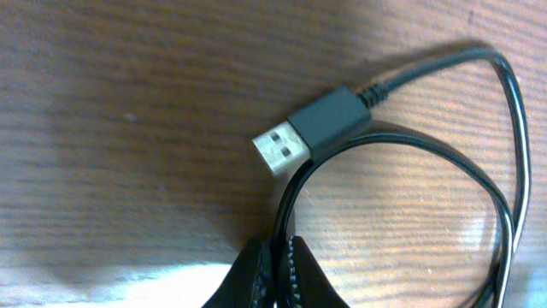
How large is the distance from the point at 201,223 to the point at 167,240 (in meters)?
0.011

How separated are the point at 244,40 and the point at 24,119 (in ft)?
0.190

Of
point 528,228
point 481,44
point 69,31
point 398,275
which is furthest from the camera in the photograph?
point 528,228

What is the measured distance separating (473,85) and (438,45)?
0.081 feet

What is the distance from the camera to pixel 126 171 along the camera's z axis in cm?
7.7

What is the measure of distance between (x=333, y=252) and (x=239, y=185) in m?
0.049

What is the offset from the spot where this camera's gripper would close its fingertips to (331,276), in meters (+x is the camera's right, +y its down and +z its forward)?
(0.023, 0.016, 0.017)

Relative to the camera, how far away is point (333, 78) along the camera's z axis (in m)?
0.088

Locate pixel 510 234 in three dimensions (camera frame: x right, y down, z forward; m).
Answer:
(0.117, 0.040, 0.137)

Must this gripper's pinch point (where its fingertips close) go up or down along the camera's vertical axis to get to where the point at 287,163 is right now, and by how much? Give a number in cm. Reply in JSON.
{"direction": "up", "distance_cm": 3.1}

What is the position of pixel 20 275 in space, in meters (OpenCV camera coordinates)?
(-0.070, 0.033, 0.076)

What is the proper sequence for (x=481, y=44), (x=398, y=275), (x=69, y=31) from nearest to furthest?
(x=69, y=31), (x=481, y=44), (x=398, y=275)

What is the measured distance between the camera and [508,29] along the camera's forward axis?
10.6cm

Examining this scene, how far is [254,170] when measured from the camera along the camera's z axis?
0.088 metres

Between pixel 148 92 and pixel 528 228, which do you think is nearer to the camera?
pixel 148 92

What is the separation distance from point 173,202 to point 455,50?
0.111 meters

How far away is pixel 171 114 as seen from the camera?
0.076m

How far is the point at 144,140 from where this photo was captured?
0.076 m

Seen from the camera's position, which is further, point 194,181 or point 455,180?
point 455,180

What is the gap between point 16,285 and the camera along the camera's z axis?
0.249 ft

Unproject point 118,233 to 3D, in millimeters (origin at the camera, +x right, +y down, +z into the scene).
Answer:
(-46, 23, 81)

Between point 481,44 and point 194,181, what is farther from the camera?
point 481,44

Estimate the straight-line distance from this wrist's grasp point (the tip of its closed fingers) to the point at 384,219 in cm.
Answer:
4.9

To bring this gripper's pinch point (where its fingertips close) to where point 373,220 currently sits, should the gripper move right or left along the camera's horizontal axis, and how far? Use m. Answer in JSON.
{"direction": "right", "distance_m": 0.040}

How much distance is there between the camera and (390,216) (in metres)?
0.113

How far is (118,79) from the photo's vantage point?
7.0 centimetres
